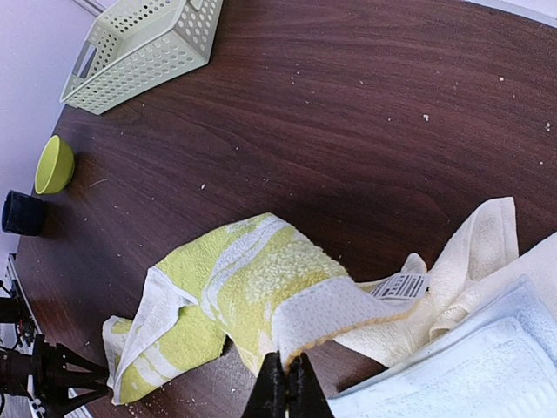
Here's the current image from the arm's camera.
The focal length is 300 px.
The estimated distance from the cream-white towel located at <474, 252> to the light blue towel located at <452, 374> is 7.9 cm.
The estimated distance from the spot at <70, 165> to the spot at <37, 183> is 9.6 cm.
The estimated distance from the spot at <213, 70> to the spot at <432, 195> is 29.1 cm.
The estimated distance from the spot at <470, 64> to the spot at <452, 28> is 4.9 cm.
